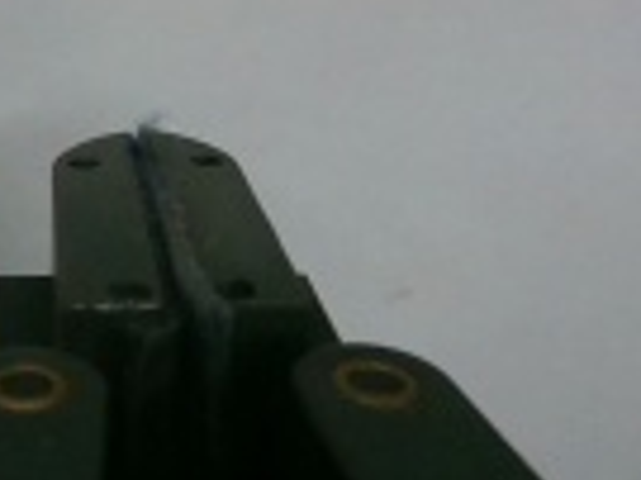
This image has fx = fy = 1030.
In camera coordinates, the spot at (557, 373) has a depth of 5.5 in.
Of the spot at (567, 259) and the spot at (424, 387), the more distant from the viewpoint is the spot at (567, 259).
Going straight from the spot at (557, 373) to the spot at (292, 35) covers 2.1 in.
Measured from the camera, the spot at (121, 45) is 5.0 in away.
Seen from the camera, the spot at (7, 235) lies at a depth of 4.5 in.
